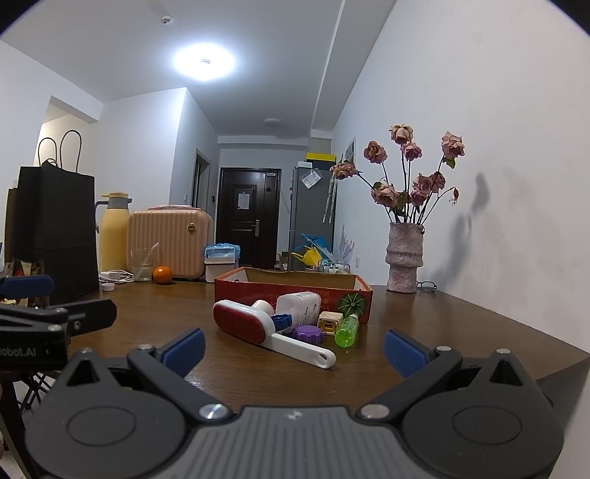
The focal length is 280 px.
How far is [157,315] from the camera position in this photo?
48.9 cm

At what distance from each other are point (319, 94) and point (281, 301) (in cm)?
311.7

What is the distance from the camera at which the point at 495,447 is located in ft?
0.103

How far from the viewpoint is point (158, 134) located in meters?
2.899

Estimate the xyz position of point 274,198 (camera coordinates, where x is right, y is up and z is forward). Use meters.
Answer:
(-0.396, 0.793, 5.239)

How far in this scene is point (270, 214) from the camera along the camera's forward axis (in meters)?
5.232

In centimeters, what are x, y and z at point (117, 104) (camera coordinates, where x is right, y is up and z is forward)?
(-240.1, 192.4, 285.8)

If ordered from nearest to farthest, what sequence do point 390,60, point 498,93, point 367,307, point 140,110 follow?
point 367,307
point 498,93
point 390,60
point 140,110

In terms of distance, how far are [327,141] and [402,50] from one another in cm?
283.2

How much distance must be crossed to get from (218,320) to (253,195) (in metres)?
4.916

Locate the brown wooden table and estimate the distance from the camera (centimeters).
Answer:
(461, 325), 52.2 centimeters

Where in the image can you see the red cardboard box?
[295, 286]

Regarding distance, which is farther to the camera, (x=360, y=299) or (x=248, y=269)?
(x=248, y=269)

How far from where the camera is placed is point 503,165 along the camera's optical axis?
2.008 feet

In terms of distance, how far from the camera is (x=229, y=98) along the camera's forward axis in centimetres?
334.6

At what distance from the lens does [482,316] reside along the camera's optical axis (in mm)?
582

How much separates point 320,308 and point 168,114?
3346 millimetres

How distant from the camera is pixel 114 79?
7.800 feet

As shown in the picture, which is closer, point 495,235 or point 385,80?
point 495,235
